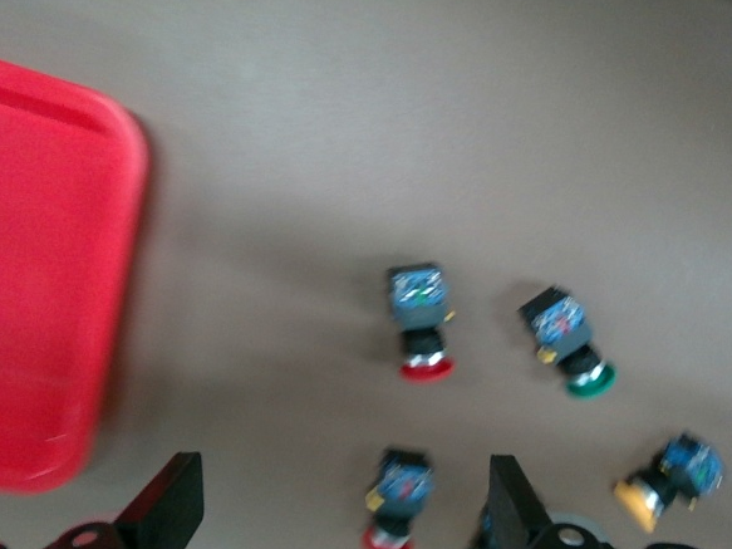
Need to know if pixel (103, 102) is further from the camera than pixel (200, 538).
no
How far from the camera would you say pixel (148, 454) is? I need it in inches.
Estimated at 14.1 in.
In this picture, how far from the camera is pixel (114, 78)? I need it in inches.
About 12.1 in.
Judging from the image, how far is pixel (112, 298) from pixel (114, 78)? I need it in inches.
The distance is about 5.4 in.
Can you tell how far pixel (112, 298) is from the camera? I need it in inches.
The depth is 12.2 in.
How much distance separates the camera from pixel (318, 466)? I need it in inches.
Its depth is about 14.7 in.
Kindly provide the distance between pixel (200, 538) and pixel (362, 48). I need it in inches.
That's roughly 14.9 in.
